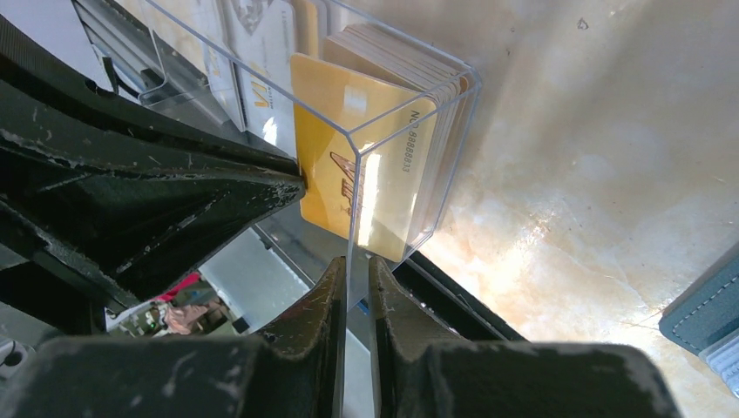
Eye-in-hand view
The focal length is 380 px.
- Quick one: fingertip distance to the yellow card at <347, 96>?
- Approximately 0.064 meters
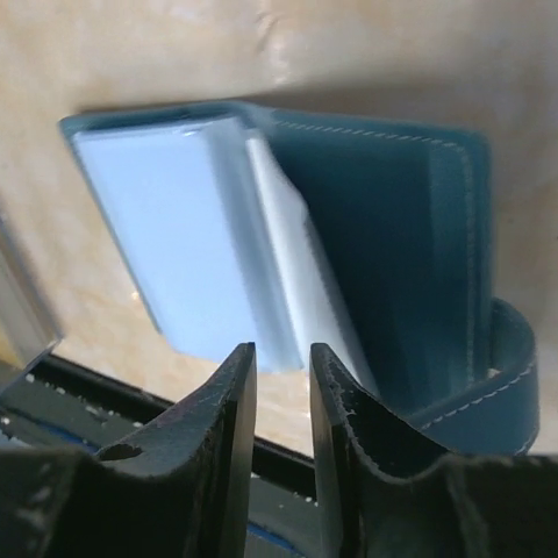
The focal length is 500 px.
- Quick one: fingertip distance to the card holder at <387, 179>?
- Approximately 0.058 meters
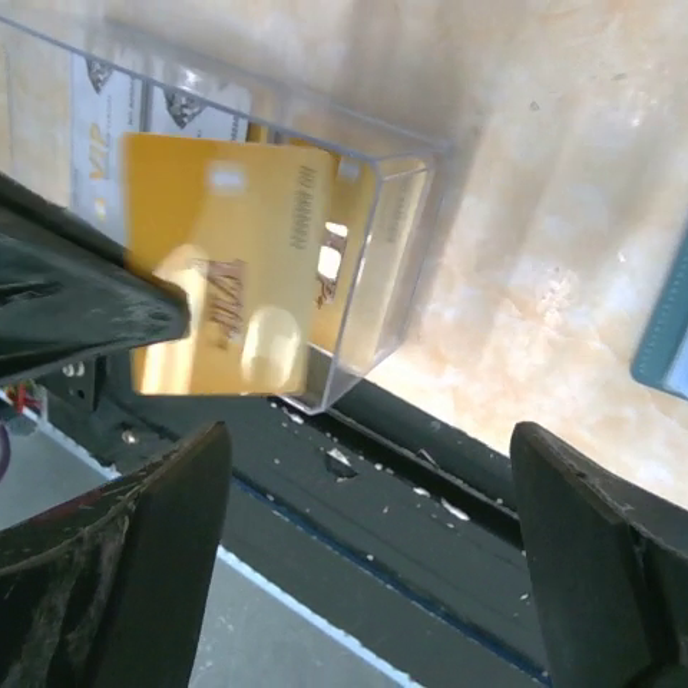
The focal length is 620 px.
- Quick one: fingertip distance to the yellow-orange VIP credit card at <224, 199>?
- Approximately 0.075 meters
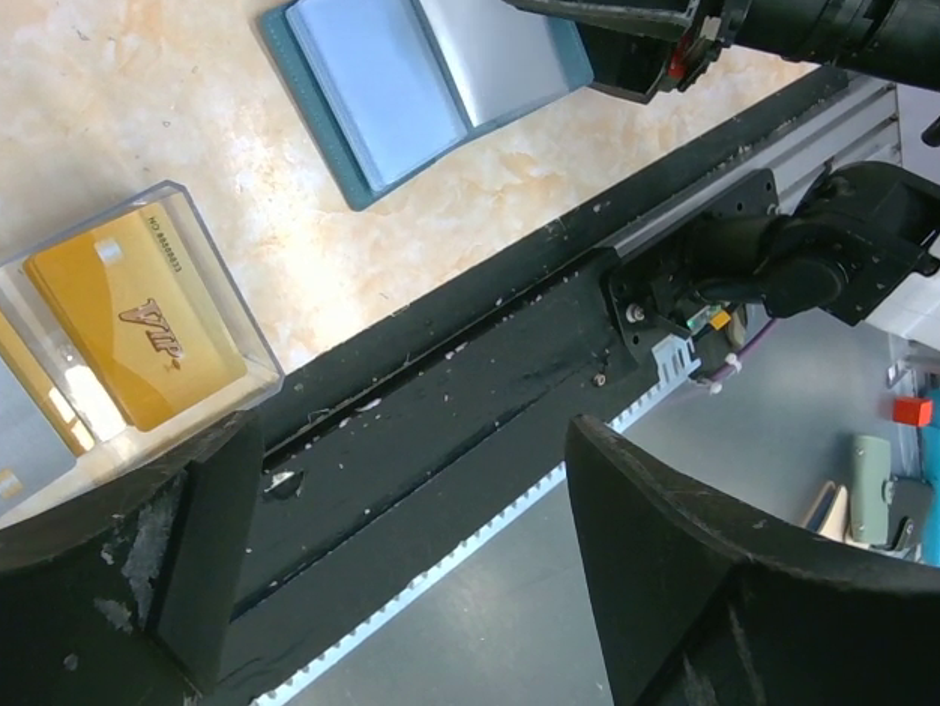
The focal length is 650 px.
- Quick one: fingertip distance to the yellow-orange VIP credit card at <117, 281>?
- Approximately 0.176 meters
